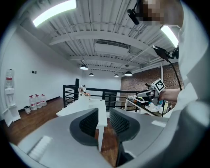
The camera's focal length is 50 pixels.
<question>What's the length of the vector from the table at <85, 106> to the teapot at <83, 98>?</question>
<answer>roughly 0.13 metres</answer>
<question>Pick the nearer of the teapot at <83, 98> and the surface at <146, 67>.</question>
<answer>the teapot at <83, 98></answer>
<question>Compare the surface at <63, 84> with the table at <85, 106>: which one is closer to the camera?</question>
<answer>the table at <85, 106></answer>
<question>As seen in the photo, which lies farther from the camera: the surface at <131, 56> or the surface at <125, 46>?</question>
<answer>the surface at <131, 56></answer>
